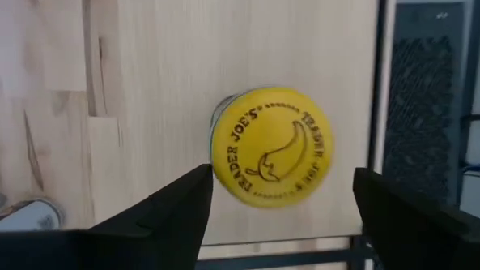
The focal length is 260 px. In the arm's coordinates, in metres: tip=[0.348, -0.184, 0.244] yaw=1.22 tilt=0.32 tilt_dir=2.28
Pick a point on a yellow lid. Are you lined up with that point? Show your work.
Yellow lid: at (272, 145)
Going straight down, the gripper lands at: (285, 177)
Offset right in the picture ≈ -0.008 m
Offset up in the picture ≈ 0.015 m
Picture right, in the arm's axes = (cos(yaw), sin(yaw)) = (cos(1.22), sin(1.22)) = (0.344, 0.939)
Picture up, in the arm's axes = (-sin(yaw), cos(yaw)) = (-0.939, 0.344)
Move = offset right * picture right + offset up * picture up = -0.008 * (0.344, 0.939) + 0.015 * (-0.939, 0.344) = (-0.017, -0.002) m
Goal = tip + move = (0.348, -0.184) + (-0.017, -0.002) = (0.331, -0.186) m
Distance to move = sqrt((-0.017)^2 + (-0.002)^2) = 0.017 m
Lined up (within 0.02 m)? 0.017 < 0.02, so yes
